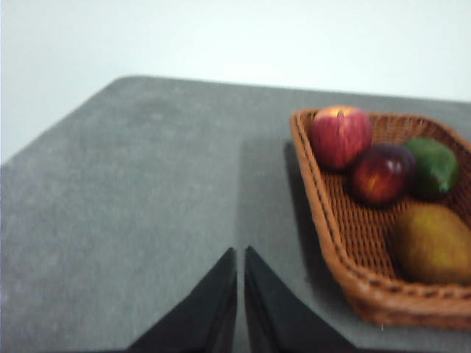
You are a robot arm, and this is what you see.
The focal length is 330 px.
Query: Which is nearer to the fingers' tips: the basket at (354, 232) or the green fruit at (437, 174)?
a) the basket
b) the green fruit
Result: a
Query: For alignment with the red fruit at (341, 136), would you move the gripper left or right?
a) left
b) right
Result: b
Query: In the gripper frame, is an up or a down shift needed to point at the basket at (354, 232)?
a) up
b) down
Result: b
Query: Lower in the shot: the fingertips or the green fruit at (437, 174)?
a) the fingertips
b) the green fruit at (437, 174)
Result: a
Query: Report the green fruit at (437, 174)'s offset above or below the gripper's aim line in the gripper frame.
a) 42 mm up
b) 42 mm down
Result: b
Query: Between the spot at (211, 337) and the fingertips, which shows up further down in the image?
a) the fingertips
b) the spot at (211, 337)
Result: b
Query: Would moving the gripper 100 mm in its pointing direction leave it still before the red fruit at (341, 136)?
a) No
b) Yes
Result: b
